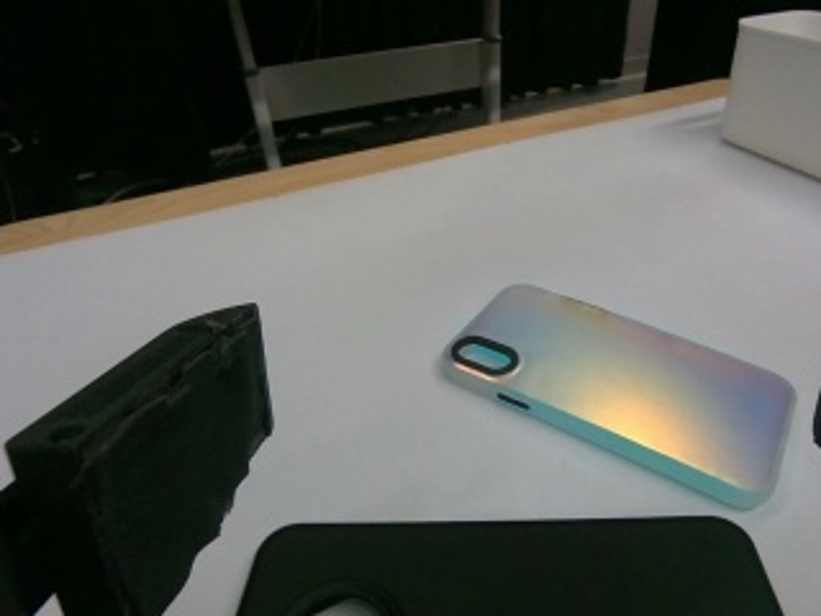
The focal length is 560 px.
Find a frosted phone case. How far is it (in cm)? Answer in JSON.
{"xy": [655, 396], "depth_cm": 24.0}
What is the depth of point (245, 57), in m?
1.460
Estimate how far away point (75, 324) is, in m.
0.286
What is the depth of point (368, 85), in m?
1.718
